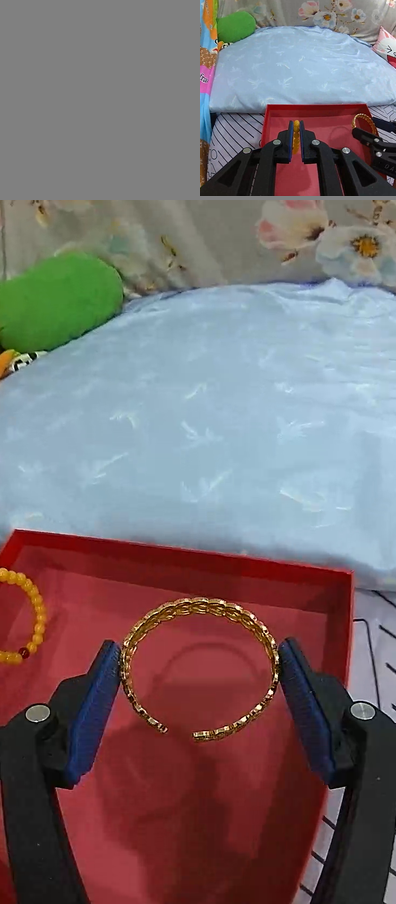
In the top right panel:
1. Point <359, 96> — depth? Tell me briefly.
Looks like 0.241m.
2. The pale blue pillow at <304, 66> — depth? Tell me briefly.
Looks like 0.309m.
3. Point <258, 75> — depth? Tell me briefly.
Looks like 0.261m.
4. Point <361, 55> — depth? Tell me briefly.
Looks like 0.472m.
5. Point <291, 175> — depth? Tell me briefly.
Looks like 0.143m.
